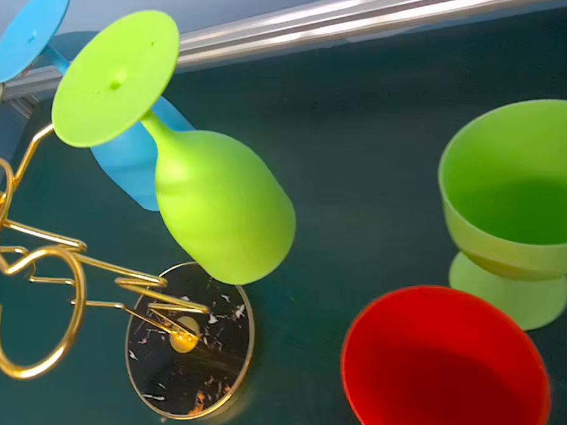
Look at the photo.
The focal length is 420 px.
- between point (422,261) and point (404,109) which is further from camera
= point (404,109)
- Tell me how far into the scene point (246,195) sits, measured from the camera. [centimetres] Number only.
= 26.2
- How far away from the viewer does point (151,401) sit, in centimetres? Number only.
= 41.6
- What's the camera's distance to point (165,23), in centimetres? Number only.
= 18.9
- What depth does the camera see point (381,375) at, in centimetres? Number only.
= 28.0
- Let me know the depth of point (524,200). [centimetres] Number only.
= 32.7
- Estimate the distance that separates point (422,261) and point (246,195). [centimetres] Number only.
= 22.3
